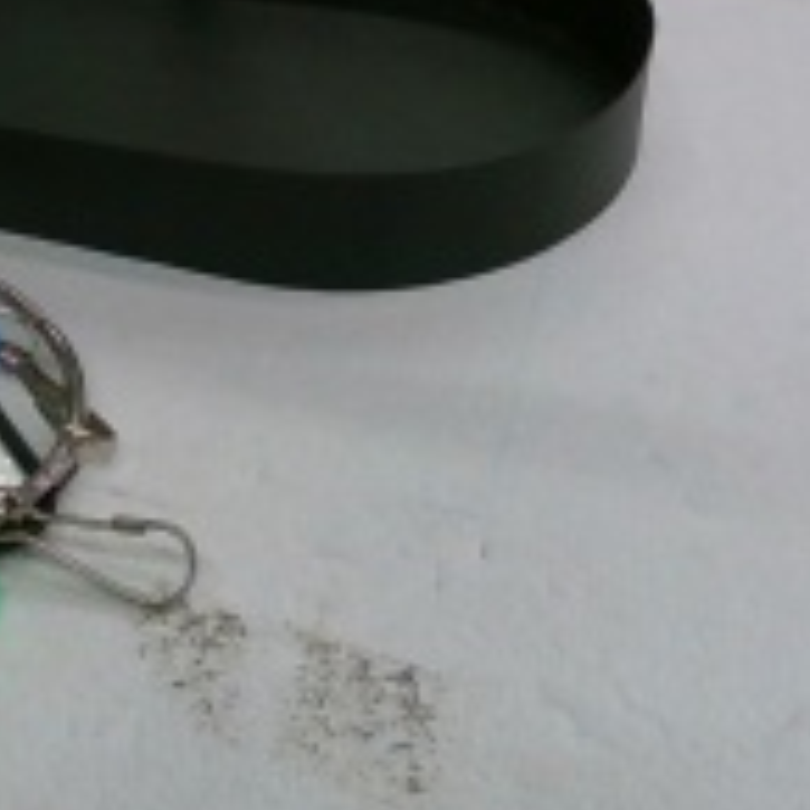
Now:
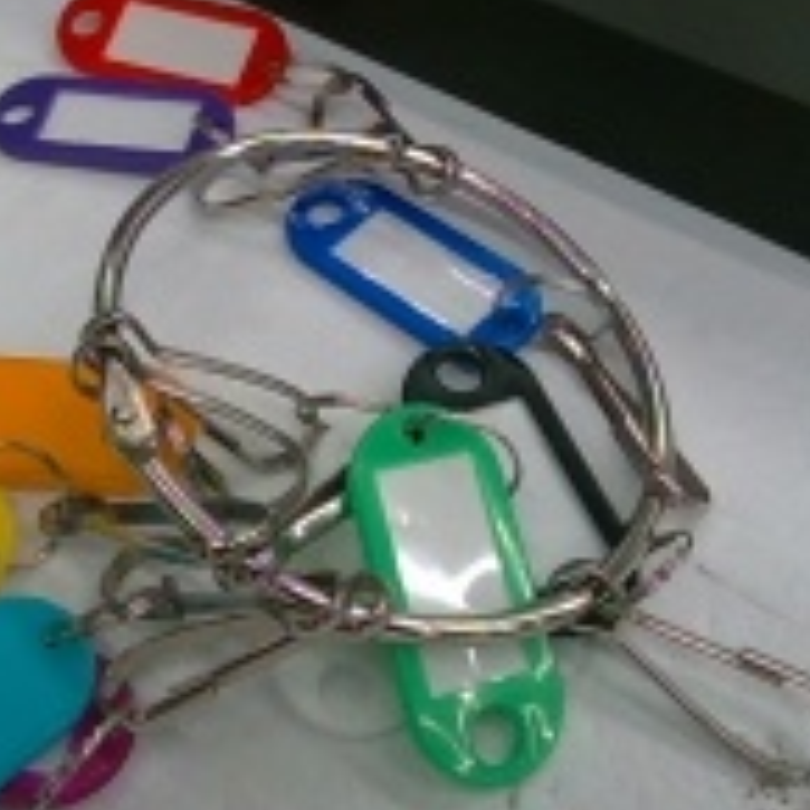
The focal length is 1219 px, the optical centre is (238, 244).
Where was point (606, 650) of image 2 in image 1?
[37, 559]
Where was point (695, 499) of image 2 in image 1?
[99, 438]
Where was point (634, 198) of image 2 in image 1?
[80, 259]
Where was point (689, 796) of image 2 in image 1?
[94, 637]
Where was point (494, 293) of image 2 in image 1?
out of view
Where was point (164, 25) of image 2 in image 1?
out of view
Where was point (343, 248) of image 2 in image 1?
out of view
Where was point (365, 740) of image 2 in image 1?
out of view
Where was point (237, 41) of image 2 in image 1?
out of view
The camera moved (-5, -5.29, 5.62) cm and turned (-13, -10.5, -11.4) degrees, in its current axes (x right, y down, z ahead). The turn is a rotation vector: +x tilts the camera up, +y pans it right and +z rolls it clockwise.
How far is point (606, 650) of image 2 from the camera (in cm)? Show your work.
In image 1: (37, 559)
Lens distortion: small
Without the rotation = (37, 559) rotated by (13, 10.5, 11.4) degrees = (236, 252)
Shift in y = 252 - 650 = -398 px
Pixels from centre = 252 - 244 = 8 px
Depth = (focal length * move down - pixels from centre * move ahead) / shift = (1219 * (-5.29) - 8 * 5.62) / (-398) = (-6448.51 - 44.96) / (-398) = -6493.47 / (-398) = 16.3 cm
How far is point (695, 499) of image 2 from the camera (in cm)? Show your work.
In image 1: (99, 438)
Lens distortion: small
Without the rotation = (99, 438) rotated by (13, 10.5, 11.4) degrees = (315, 152)
Shift in x = 315 - 695 = -380 px
Pixels from centre = 315 - 238 = 77 px
Depth = (focal length * move right - pixels from centre * move ahead) / shift = (1219 * (-5) - 77 * 5.62) / (-380) = (-6095 - 432.74) / (-380) = -6527.74 / (-380) = 17.2 cm
